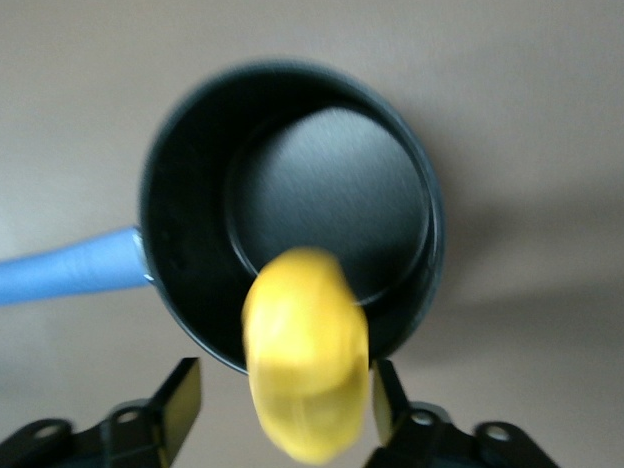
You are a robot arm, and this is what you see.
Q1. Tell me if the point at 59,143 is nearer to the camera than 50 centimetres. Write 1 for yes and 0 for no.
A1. 1

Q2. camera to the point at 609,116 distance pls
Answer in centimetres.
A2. 21.4

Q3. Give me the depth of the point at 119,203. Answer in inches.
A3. 13.3

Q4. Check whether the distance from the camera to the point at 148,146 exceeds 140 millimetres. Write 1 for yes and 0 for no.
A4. 1

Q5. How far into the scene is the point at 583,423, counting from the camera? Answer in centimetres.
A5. 24.9

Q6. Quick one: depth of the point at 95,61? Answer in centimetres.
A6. 31.7

